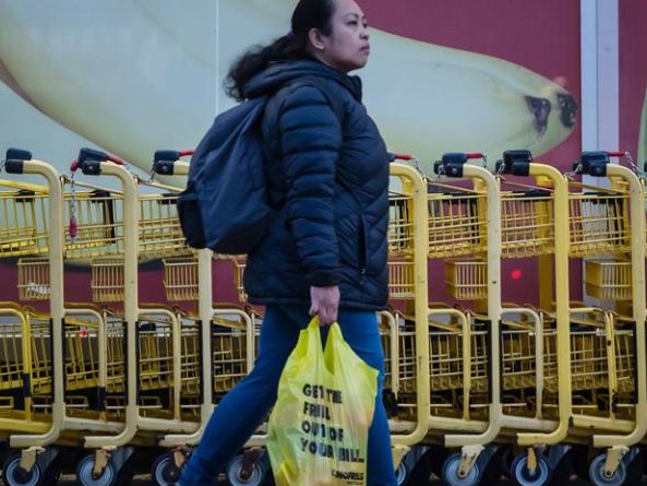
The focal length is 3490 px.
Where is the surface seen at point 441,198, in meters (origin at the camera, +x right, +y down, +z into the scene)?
(0.50, -0.19, 14.85)

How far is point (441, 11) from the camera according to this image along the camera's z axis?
17874 millimetres

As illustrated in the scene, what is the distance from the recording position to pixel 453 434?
48.8ft

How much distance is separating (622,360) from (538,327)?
3.23ft

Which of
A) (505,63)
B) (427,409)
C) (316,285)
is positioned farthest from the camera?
(505,63)

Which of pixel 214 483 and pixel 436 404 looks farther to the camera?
pixel 436 404

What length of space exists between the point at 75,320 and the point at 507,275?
3.19 meters

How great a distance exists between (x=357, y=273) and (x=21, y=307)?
13.7ft

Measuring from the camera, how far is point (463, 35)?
58.6 ft

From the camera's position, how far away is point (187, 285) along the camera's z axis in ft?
49.3

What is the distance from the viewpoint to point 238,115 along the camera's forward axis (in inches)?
462

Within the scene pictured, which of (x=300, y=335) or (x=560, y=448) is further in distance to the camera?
(x=560, y=448)

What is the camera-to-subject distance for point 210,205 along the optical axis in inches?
457

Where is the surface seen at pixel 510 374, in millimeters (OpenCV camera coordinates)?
(812, 570, 15198)

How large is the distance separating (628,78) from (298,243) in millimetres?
6988

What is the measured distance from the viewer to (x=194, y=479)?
1197 cm

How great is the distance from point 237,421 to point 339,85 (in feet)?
3.91

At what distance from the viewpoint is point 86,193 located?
48.8 ft

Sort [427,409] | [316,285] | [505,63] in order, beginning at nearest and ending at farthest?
[316,285] < [427,409] < [505,63]

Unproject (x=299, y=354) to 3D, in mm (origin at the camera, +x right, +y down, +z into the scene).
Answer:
(-79, 367, 11514)

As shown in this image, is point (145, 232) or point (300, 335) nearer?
point (300, 335)

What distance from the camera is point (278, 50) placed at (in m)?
12.1

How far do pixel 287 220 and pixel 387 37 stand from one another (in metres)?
6.52
